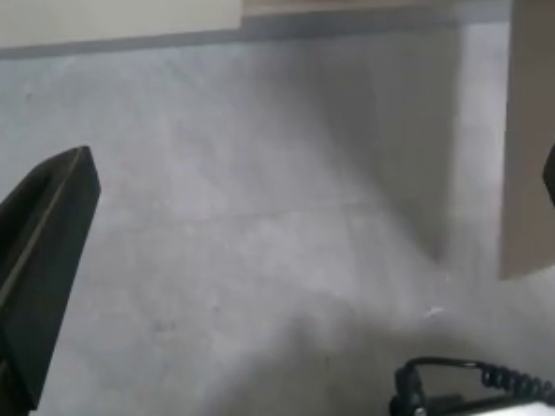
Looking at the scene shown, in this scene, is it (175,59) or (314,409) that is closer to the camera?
(314,409)

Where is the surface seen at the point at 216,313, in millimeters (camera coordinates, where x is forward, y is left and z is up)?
(764, 75, -129)

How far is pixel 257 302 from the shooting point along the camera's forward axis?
2.539ft

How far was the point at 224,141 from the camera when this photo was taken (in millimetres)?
836

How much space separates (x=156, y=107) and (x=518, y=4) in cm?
48.1

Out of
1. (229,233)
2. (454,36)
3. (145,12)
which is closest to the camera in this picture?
(145,12)

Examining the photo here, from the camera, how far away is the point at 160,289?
767 millimetres

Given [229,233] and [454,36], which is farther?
[454,36]

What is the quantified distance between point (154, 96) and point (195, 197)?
6.09 inches

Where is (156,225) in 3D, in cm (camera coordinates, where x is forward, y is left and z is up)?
(79.2, 15.5, -2.2)

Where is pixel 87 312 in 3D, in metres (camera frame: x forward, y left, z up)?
(0.748, 0.230, -0.125)

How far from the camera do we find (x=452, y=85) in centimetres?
89.8

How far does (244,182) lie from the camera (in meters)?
0.822

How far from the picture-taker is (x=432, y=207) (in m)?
0.837

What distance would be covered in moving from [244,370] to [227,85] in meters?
0.383

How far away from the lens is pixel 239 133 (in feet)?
2.758

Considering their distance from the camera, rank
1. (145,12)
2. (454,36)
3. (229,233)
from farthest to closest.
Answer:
(454,36) > (229,233) > (145,12)

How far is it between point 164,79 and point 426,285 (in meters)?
0.449

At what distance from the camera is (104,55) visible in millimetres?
845

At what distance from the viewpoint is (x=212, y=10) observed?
70.6 centimetres

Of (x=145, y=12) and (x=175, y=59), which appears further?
(x=175, y=59)

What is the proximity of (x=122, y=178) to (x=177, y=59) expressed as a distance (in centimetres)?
18.8

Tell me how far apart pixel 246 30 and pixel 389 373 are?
0.473 metres
